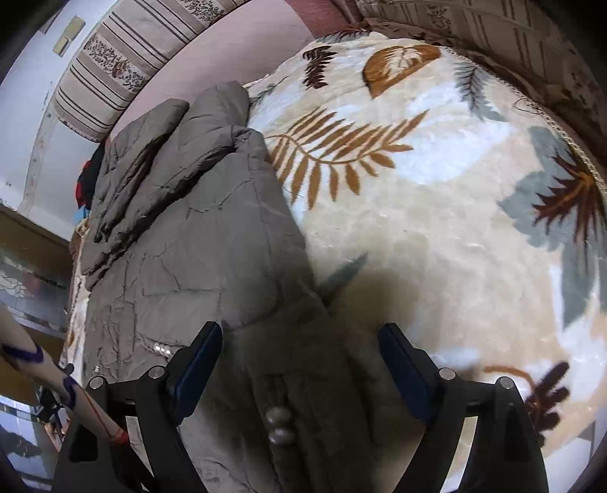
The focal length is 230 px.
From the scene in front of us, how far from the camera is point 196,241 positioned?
8.39 inches

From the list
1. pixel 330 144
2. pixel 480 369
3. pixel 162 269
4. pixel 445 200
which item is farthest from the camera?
pixel 162 269

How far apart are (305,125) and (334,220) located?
138 millimetres

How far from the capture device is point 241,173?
0.21 meters

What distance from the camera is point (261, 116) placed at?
0.28m

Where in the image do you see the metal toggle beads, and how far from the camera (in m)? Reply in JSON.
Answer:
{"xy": [279, 425], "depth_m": 0.097}

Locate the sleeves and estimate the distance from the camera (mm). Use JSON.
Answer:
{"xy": [148, 158], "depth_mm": 269}

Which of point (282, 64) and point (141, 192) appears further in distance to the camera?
point (282, 64)

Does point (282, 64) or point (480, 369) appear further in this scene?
point (282, 64)

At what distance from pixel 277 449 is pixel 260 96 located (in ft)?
1.48

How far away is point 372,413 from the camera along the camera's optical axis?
10.1 cm

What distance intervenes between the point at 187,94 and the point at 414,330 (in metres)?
0.63

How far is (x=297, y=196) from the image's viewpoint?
19.0cm

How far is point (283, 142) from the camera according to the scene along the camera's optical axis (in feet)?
0.76

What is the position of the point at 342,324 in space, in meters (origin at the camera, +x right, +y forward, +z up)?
(0.025, 0.130, -0.036)

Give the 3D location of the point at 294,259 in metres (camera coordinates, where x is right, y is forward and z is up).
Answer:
(-0.003, 0.146, 0.001)

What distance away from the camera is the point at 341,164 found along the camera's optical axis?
0.18 meters

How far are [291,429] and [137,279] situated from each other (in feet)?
0.95

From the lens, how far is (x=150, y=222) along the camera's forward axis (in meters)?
0.29
